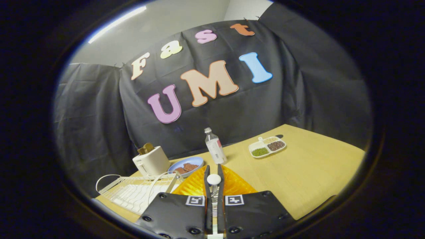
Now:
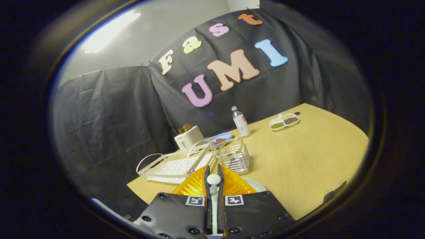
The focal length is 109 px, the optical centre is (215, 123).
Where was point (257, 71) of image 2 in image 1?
[236, 87]
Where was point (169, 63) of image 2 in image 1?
[141, 67]
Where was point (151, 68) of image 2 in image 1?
[122, 70]
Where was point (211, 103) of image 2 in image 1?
[178, 120]
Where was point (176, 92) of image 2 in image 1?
[141, 103]
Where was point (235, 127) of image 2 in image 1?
[206, 150]
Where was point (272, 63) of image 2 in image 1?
[254, 79]
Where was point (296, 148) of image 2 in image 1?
[292, 182]
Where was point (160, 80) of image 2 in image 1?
[127, 86]
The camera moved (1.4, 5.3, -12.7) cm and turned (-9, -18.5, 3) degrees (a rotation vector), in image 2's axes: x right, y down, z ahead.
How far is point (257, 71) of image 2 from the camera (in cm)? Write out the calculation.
Same point in image 1: (236, 87)
Lens distortion: too large to triangulate
Estimated depth ≈ 70.5 cm
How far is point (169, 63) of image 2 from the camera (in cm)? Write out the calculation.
Same point in image 1: (141, 67)
Lens distortion: too large to triangulate
Estimated depth ≈ 101.0 cm
